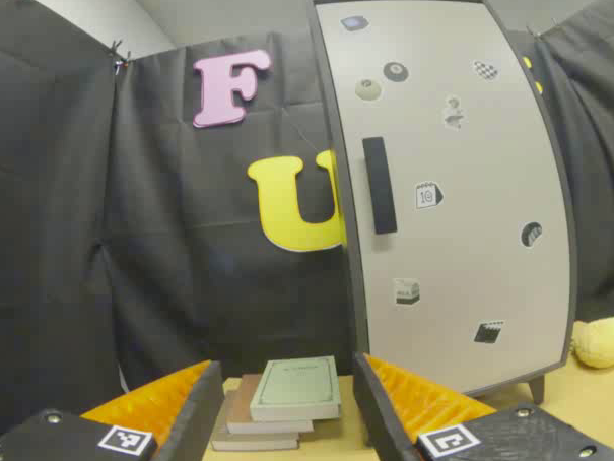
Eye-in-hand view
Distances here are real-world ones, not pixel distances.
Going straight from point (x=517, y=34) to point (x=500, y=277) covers 150.6 cm.
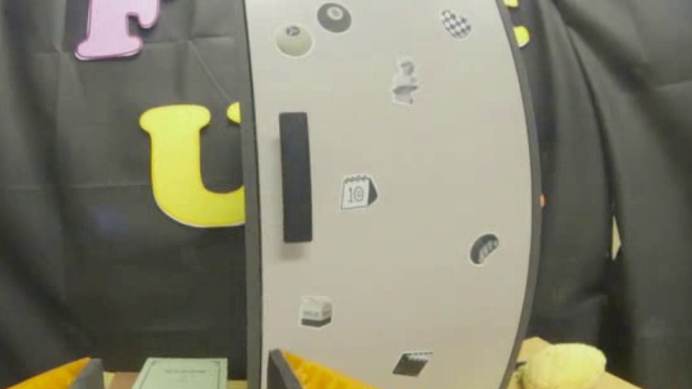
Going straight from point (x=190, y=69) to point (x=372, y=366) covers 83.1 cm.
